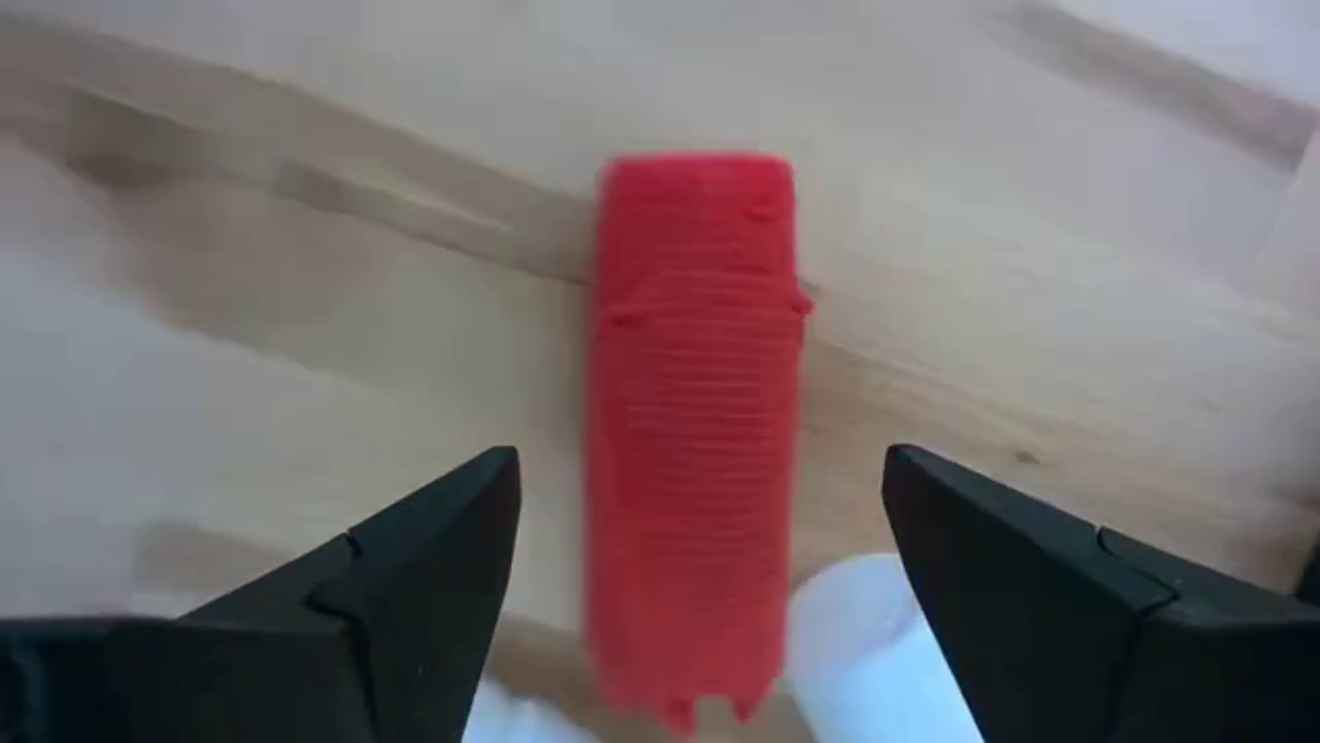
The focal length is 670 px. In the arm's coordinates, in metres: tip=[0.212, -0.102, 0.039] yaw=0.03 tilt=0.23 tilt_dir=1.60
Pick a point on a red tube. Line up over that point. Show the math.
Red tube: pixel (691, 413)
Going straight down, the gripper lands at: (713, 456)
Error right in the image ≈ -0.004 m
Error up in the image ≈ 0.008 m
Image right, in the arm's axes = (cos(yaw), sin(yaw)) = (cos(0.03), sin(0.03)) = (1.000, 0.030)
Image up, in the arm's axes = (-sin(yaw), cos(yaw)) = (-0.030, 1.000)
Move = error right × image right + error up × image up = -0.004 × (1.000, 0.030) + 0.008 × (-0.030, 1.000) = (-0.004, 0.008) m
Target = tip + move = (0.212, -0.102) + (-0.004, 0.008) = (0.208, -0.094) m
Distance to move = √((-0.004)² + 0.008²) = 0.009 m
Lined up before the move (within 0.02 m)? 0.009 < 0.02, so yes
